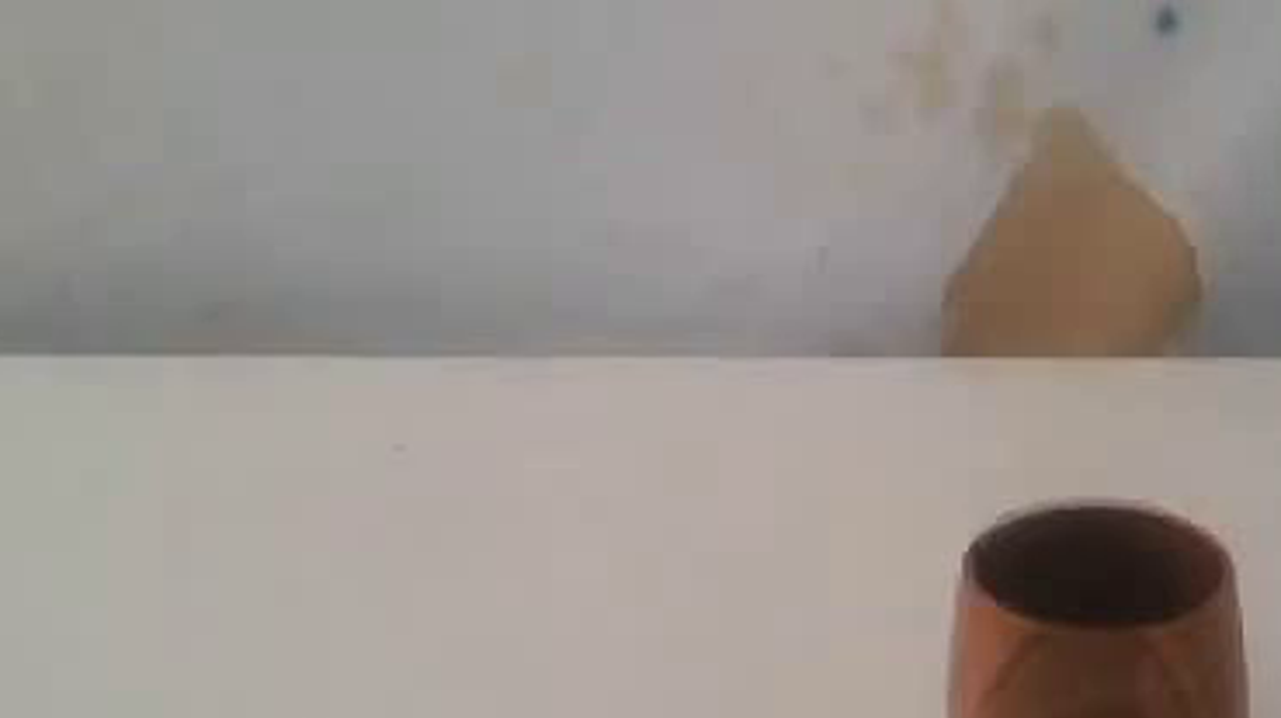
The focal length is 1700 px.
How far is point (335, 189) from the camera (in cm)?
78.9
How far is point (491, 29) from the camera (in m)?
0.750
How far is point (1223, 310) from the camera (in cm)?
76.8
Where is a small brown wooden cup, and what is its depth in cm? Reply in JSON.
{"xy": [1095, 705], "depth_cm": 39.9}
